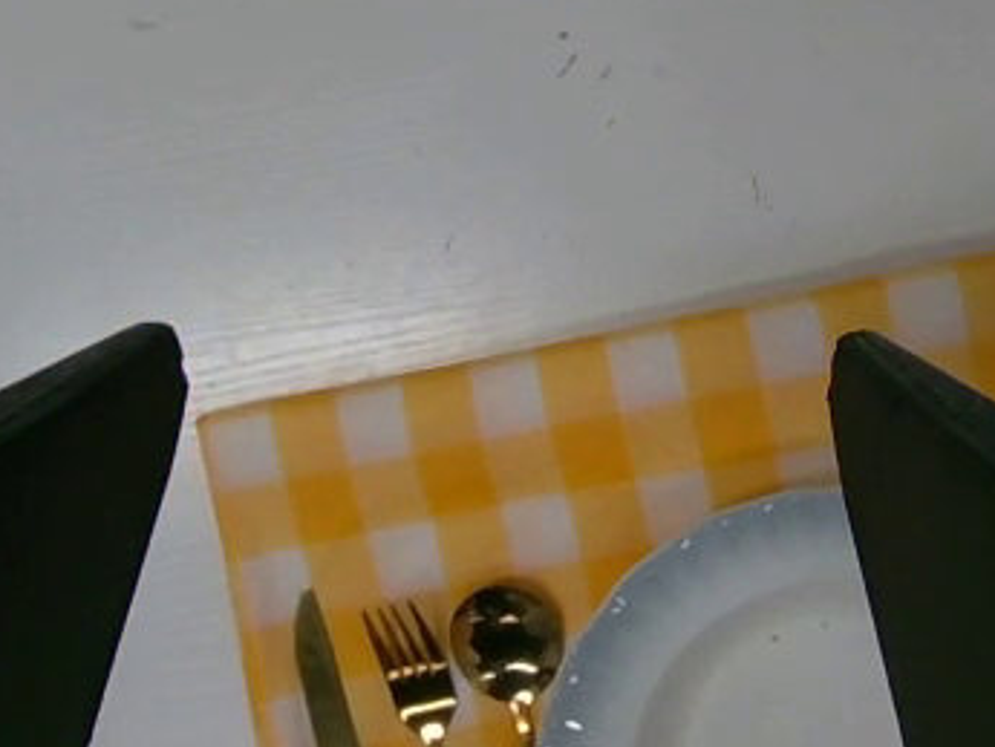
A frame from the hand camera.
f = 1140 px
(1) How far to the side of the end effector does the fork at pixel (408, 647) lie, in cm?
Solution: Left 4.4 cm
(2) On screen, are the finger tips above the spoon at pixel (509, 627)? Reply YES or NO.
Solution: YES
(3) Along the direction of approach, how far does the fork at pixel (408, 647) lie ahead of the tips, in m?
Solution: 0.061 m
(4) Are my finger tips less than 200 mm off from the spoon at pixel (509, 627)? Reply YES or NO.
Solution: NO
